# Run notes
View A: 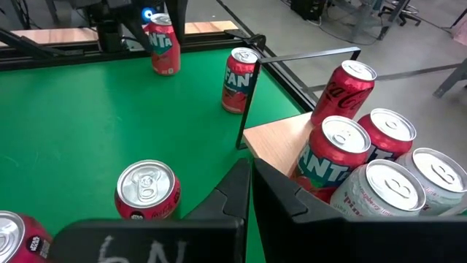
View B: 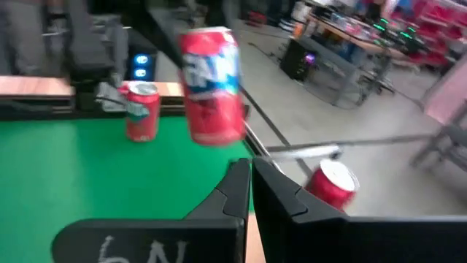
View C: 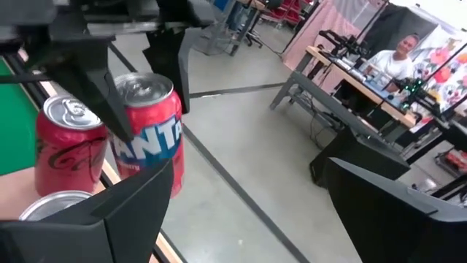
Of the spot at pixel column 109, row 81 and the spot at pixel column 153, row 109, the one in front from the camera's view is the spot at pixel column 109, row 81.
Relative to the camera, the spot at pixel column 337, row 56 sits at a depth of 2.69 metres.
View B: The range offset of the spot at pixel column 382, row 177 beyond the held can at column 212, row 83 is 1.90 metres.
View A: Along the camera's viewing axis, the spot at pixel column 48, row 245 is 0.21 metres out.
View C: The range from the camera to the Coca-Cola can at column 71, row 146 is 0.22 metres.
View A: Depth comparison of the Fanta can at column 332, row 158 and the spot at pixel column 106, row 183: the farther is the spot at pixel column 106, row 183.
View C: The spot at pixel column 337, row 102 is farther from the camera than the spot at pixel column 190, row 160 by 0.75 metres.
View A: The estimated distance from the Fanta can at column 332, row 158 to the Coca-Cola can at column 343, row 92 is 0.16 metres.
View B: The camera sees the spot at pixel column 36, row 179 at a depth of 0.39 metres.
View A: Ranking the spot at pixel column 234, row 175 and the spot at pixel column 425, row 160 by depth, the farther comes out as the spot at pixel column 425, row 160.
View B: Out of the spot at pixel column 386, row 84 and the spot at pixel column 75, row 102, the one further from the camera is the spot at pixel column 386, row 84.
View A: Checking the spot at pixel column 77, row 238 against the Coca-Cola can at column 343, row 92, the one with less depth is the spot at pixel column 77, row 238.
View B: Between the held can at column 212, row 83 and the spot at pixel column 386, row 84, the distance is 4.61 metres.
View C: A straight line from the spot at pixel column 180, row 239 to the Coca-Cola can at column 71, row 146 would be 1.14 metres long.
